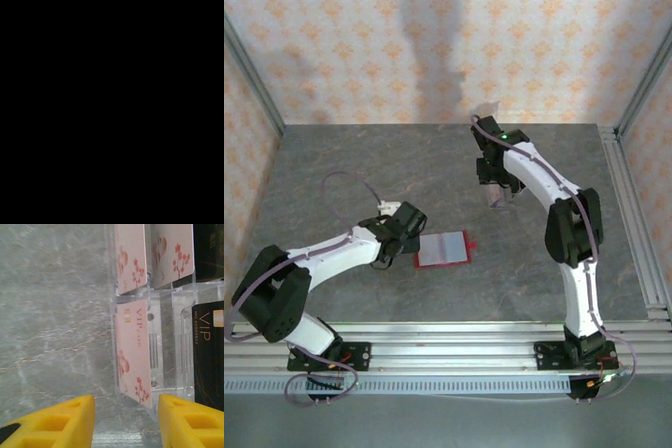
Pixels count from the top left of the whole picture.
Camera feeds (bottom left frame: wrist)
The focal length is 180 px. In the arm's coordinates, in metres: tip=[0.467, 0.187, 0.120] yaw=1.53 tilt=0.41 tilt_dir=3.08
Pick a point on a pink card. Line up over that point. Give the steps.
Pink card: pixel (133, 358)
Going straight down, the gripper lands at: (125, 368)
Error right in the image ~ 0.008 m
Error up in the image ~ 0.010 m
Image right, in the arm's axes = (cos(yaw), sin(yaw)) = (cos(1.53), sin(1.53)) = (0.041, 0.999)
Image up, in the arm's axes = (-sin(yaw), cos(yaw)) = (-0.999, 0.041)
Move = error right * image right + error up * image up = 0.008 * (0.041, 0.999) + 0.010 * (-0.999, 0.041) = (-0.010, 0.008) m
Target = tip + move = (0.467, 0.187) + (-0.010, 0.008) = (0.457, 0.195) m
Length of the move = sqrt((-0.010)**2 + 0.008**2) = 0.013 m
Lined up before moving (within 0.02 m)? 0.013 < 0.02, so yes
